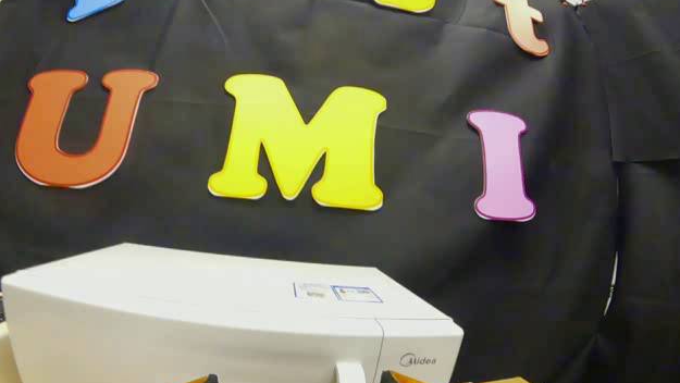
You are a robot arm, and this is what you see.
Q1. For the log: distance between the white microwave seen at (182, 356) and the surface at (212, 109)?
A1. approx. 551 mm

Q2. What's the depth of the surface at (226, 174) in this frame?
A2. approx. 622 mm

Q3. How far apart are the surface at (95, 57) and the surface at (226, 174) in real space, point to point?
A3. approx. 428 mm

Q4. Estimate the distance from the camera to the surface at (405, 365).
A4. approx. 237 mm

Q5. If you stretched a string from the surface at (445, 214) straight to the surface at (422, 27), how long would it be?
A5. approx. 517 mm

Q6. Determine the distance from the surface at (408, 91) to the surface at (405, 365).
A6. approx. 638 mm

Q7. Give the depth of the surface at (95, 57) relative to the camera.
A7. approx. 550 mm

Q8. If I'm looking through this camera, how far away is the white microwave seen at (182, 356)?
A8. approx. 198 mm

